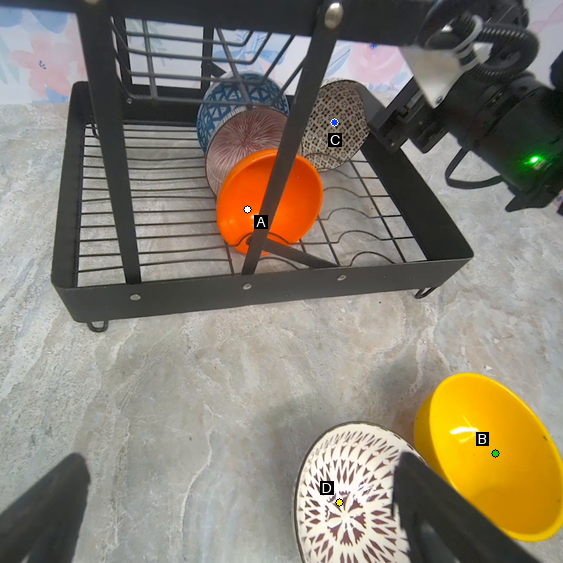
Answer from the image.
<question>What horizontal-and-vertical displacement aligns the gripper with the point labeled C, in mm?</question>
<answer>Right: 132 millimeters, up: 84 millimeters.</answer>
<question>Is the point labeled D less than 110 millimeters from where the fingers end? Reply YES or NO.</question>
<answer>NO.</answer>
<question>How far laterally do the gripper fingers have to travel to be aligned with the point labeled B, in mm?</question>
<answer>Right: 231 millimeters.</answer>
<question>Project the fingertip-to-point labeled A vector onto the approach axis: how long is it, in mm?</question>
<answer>~278 millimeters.</answer>
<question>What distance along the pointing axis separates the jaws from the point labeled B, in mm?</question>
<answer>~126 millimeters.</answer>
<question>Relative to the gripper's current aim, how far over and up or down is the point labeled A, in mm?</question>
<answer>Right: 10 millimeters, up: 6 millimeters.</answer>
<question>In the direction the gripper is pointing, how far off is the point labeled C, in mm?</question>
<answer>~412 millimeters.</answer>
